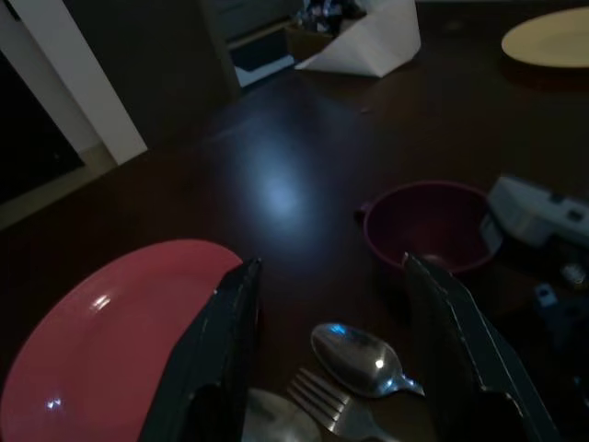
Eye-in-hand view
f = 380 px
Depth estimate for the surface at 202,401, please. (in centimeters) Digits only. 7
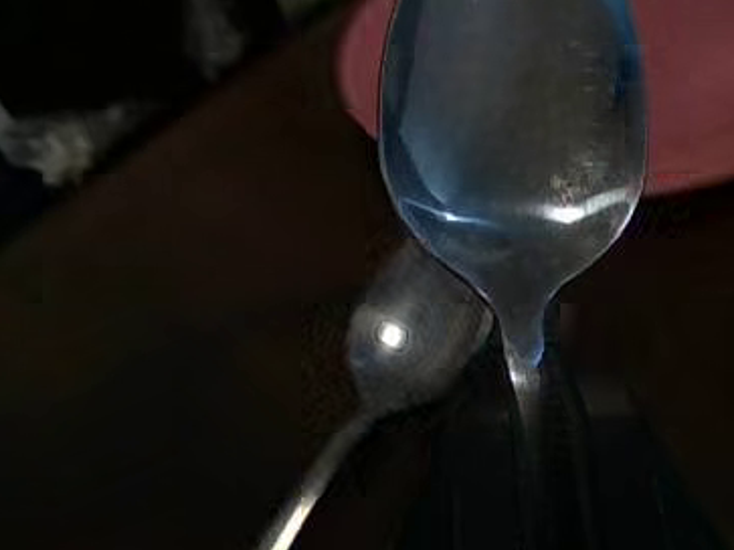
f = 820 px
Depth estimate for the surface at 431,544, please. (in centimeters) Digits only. 7
